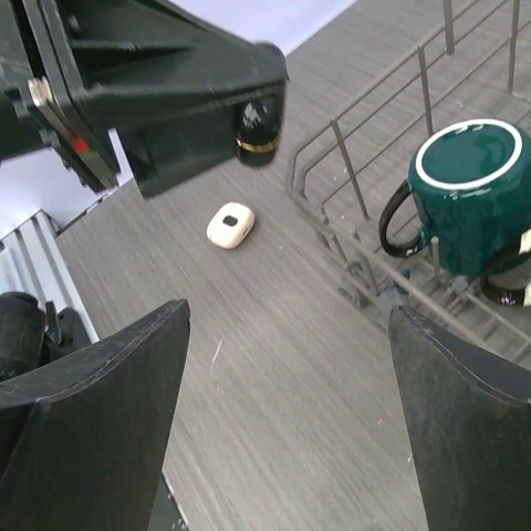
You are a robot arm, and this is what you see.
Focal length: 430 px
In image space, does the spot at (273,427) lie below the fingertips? Yes.
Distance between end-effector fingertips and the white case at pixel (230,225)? The white case at pixel (230,225) is located 330 millimetres from the end effector's fingertips.
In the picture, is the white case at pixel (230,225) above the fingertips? Yes.
